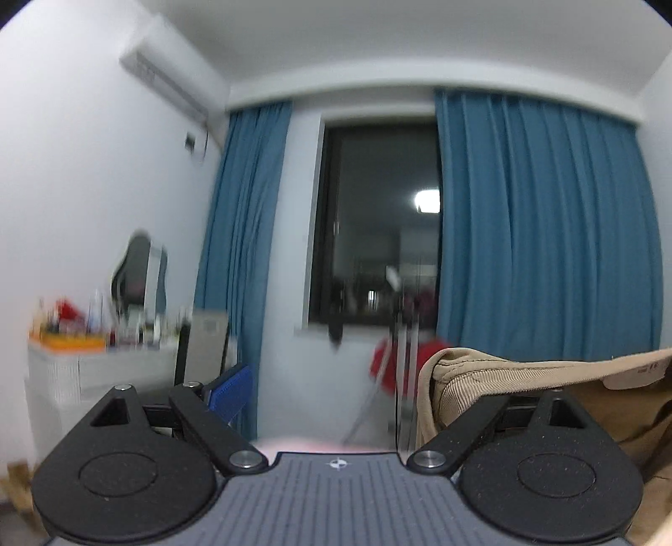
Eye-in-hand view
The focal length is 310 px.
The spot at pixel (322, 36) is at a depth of 148 centimeters.
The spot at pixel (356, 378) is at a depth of 177 centimeters.
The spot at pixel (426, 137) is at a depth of 190 centimeters.
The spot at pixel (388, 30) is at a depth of 139 centimeters.
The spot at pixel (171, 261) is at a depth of 171 centimeters.
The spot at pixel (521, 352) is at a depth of 152 centimeters.
